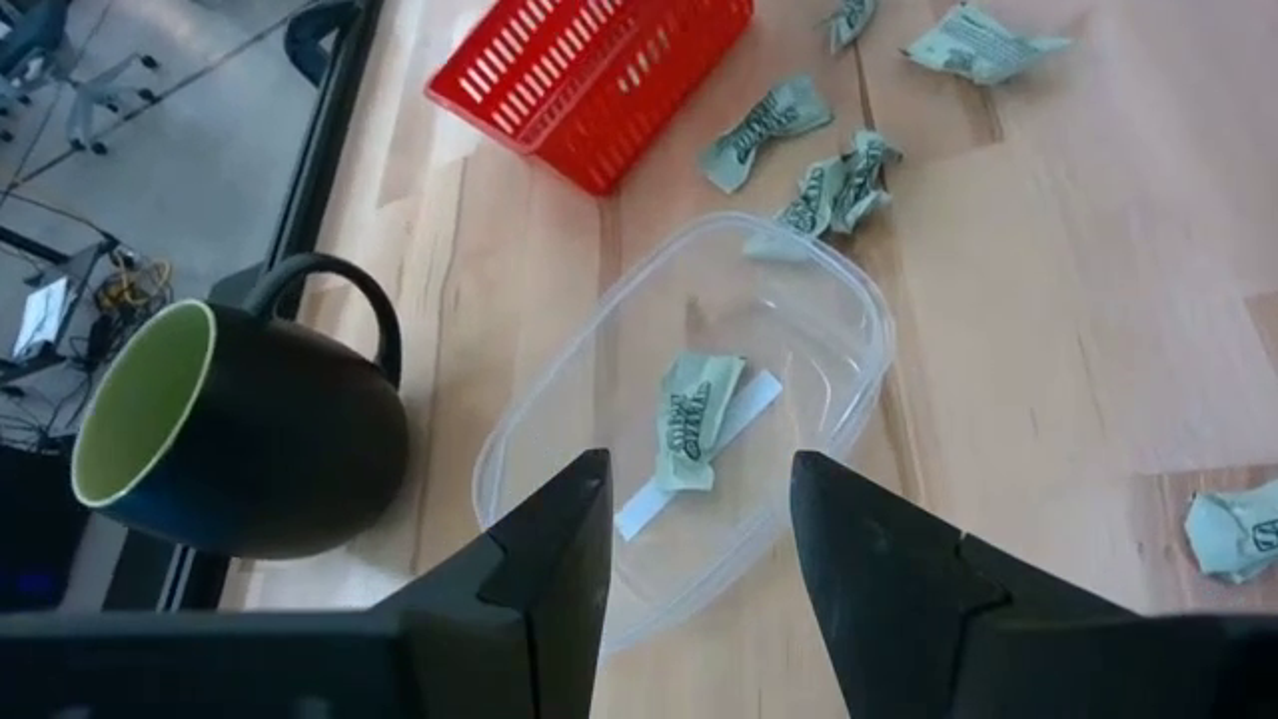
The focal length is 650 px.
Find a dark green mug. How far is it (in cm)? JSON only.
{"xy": [220, 432], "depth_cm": 23.0}
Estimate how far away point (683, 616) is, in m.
0.224
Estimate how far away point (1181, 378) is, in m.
0.184
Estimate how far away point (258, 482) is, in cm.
24.2
